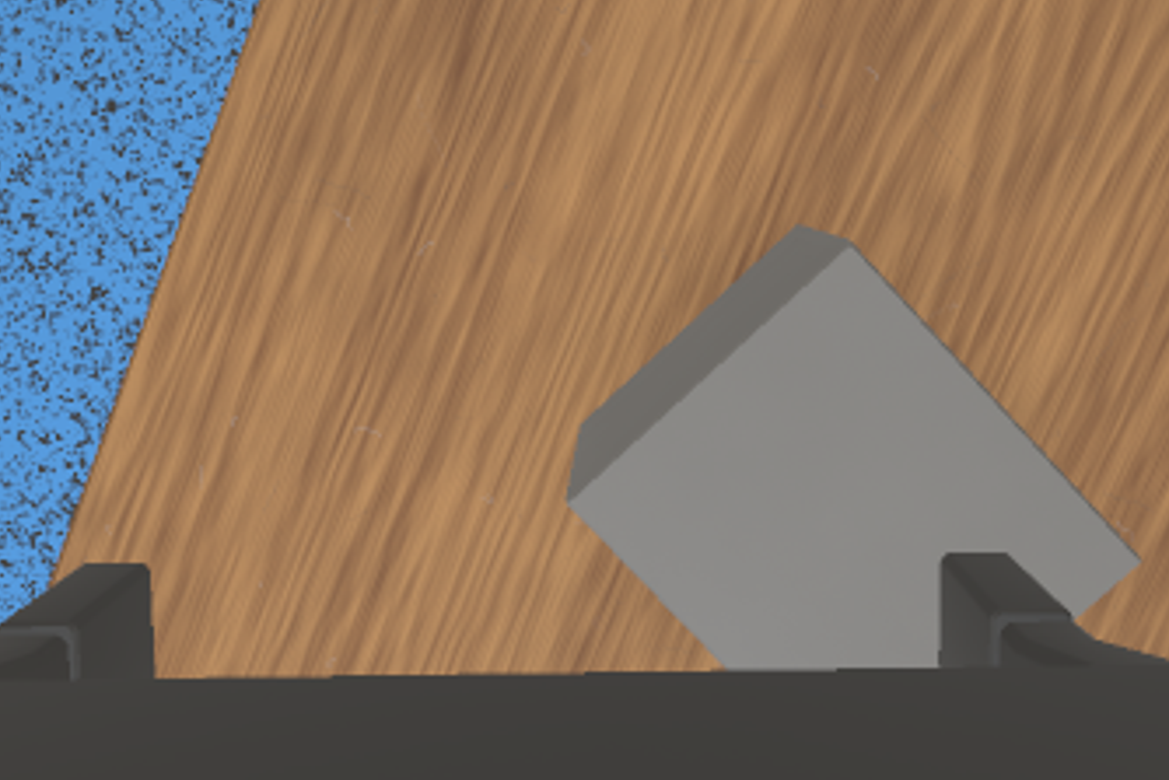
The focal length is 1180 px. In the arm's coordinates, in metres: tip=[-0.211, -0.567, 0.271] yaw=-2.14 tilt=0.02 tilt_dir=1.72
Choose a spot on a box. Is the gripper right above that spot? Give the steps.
Box: pixel (824, 473)
Going straight down, the gripper lands at: (591, 385)
Error right in the picture ~ 0.054 m
Error up in the picture ~ -0.005 m
Picture right, in the arm's axes = (cos(yaw), sin(yaw)) = (cos(-2.14), sin(-2.14)) = (-0.539, -0.842)
Picture up, in the arm's axes = (-sin(yaw), cos(yaw)) = (0.842, -0.539)
Move = error right * picture right + error up * picture up = 0.054 * (-0.539, -0.842) + (-0.005) * (0.842, -0.539) = (-0.033, -0.043) m
Goal = tip + move = (-0.211, -0.567) + (-0.033, -0.043) = (-0.244, -0.610) m
Distance to move = sqrt((-0.033)**2 + (-0.043)**2) = 0.054 m
Lined up (within 0.02 m)? 0.054 >= 0.02, so no
